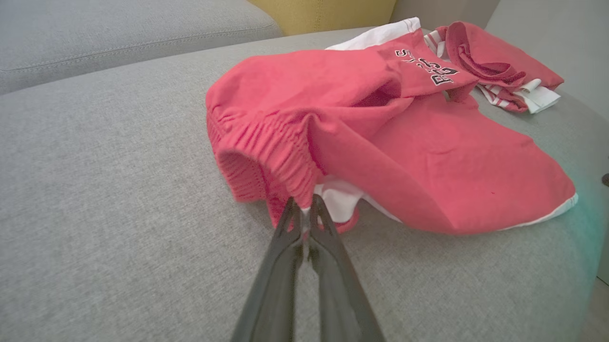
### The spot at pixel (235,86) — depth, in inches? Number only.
6.1

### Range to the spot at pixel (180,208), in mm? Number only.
138

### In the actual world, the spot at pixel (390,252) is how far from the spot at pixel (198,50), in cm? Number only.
49.6

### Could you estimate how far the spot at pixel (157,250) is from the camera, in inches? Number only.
4.8

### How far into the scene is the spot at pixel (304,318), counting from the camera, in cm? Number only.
11.3

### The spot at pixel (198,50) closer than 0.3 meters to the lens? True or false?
False

